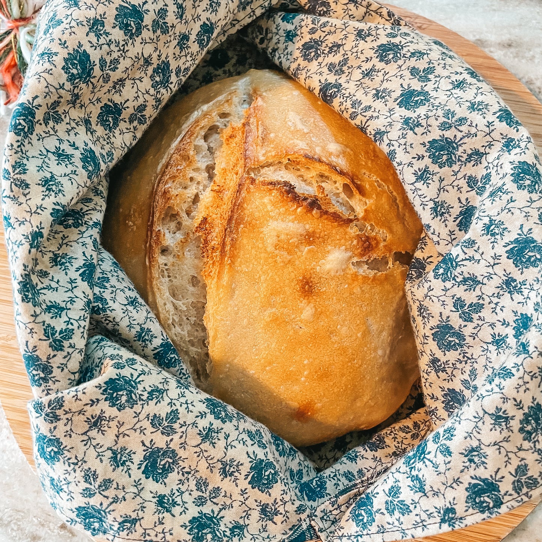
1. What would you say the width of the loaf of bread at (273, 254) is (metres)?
0.162 m
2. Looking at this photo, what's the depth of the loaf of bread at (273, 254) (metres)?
0.497 m
